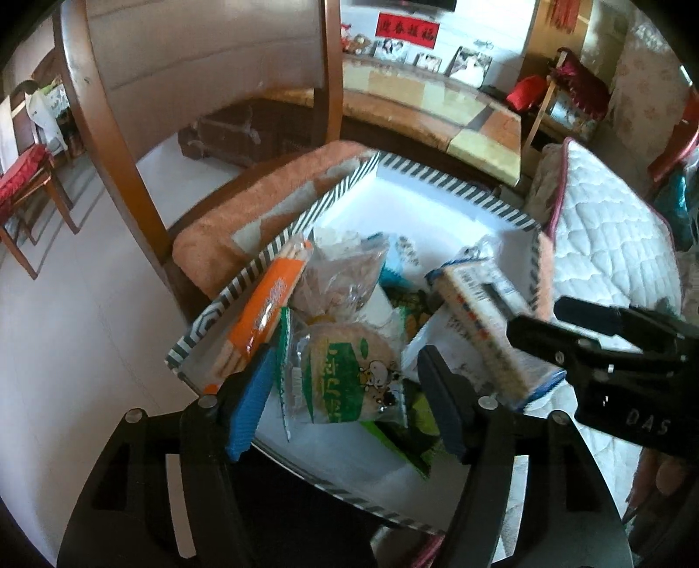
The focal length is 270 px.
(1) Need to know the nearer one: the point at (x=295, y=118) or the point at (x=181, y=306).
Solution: The point at (x=181, y=306).
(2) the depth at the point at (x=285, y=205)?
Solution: 30.1 centimeters.
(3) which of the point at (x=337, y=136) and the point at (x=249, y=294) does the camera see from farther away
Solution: The point at (x=337, y=136).
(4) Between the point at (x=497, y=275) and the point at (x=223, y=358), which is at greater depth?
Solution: The point at (x=497, y=275).
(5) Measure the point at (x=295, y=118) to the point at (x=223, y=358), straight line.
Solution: 73.2 centimeters.
